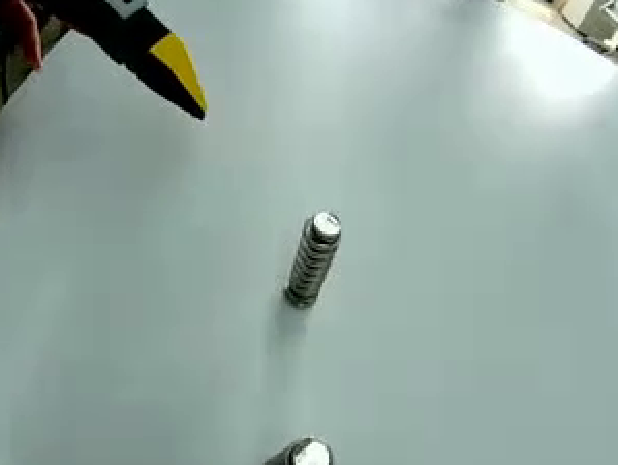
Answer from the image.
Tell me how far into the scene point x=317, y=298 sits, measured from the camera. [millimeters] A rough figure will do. roughly 221 millimeters
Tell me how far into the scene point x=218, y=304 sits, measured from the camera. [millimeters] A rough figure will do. roughly 207 millimeters
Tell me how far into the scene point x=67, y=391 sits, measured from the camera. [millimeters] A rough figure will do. roughly 164 millimeters
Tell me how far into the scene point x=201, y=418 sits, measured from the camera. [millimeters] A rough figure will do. roughly 173 millimeters
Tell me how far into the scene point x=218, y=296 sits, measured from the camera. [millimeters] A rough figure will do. roughly 210 millimeters
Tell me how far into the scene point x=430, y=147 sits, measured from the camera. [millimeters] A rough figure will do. roughly 321 millimeters
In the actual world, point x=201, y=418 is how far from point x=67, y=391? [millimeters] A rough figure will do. roughly 63 millimeters
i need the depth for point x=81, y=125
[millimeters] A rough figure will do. roughly 261 millimeters
